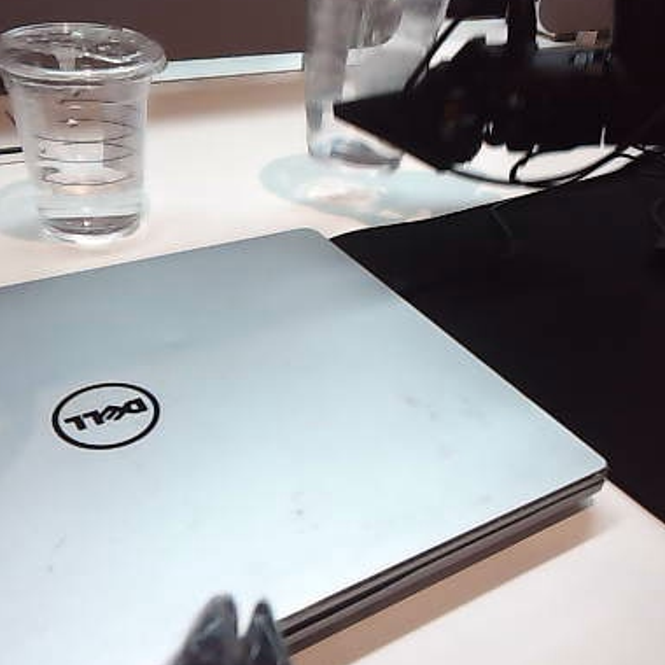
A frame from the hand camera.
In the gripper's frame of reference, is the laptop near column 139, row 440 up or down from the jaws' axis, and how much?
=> down 0.108 m
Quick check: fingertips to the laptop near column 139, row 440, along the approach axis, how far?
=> 0.173 m
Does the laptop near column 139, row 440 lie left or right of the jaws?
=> left
